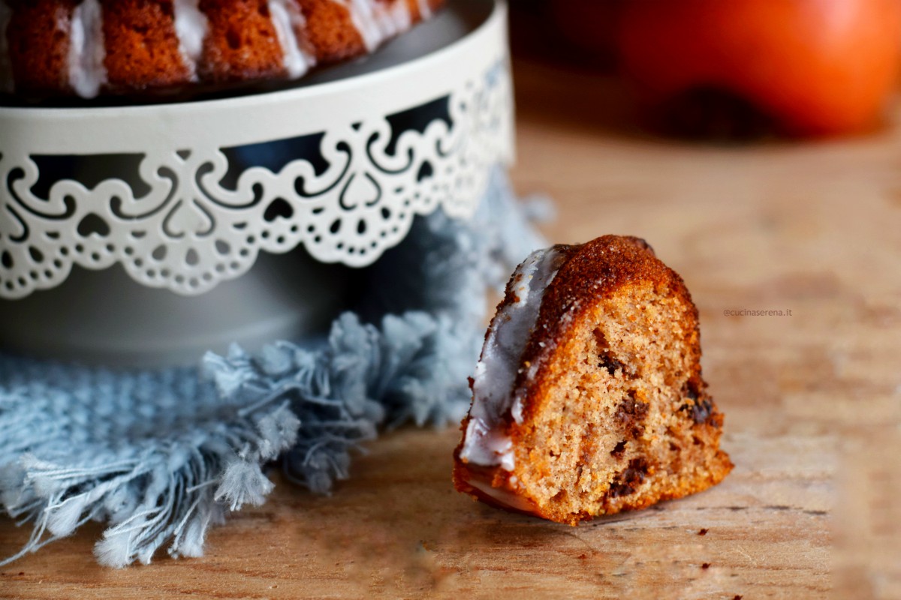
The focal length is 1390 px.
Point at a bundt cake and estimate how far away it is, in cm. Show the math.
Pixel: (589, 389)
Opposite edges: (554, 519), (632, 238)
Span in pixels = sqrt((632 - 554)^2 + (519 - 238)^2) = 292 px
Physical span: about 8.1 cm
Depth = focal length * physical span / span in pixels = 1390 * 8.1 / 292 = 38.6 cm
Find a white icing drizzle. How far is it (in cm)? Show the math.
Pixel: (505, 364)
Opposite edges: (478, 464), (540, 250)
Span in pixels = sqrt((540 - 478)^2 + (464 - 250)^2) = 223 px
Physical span: about 6.1 cm
Depth = focal length * physical span / span in pixels = 1390 * 6.1 / 223 = 38.0 cm
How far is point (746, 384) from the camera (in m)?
0.474
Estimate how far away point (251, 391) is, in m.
0.442
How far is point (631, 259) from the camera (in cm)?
39.3
